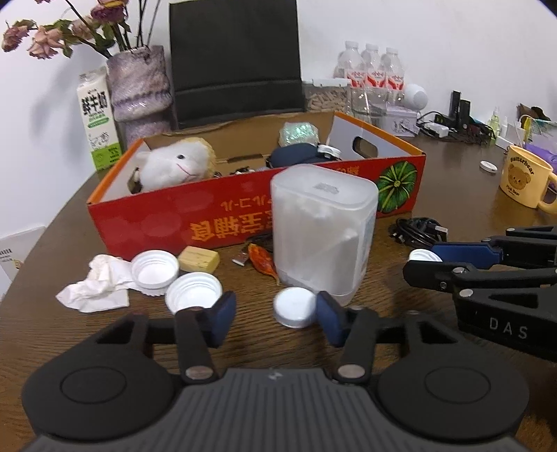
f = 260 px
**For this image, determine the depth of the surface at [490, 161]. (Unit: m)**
0.442 m.

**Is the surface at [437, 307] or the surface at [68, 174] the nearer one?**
The surface at [437, 307].

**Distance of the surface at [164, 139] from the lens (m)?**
0.367 m.

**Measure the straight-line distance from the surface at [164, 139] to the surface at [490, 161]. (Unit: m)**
0.689 m.

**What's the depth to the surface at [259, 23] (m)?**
0.377 m.

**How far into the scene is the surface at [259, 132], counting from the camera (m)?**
0.399 m.

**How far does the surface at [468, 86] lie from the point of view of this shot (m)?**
0.598 m.

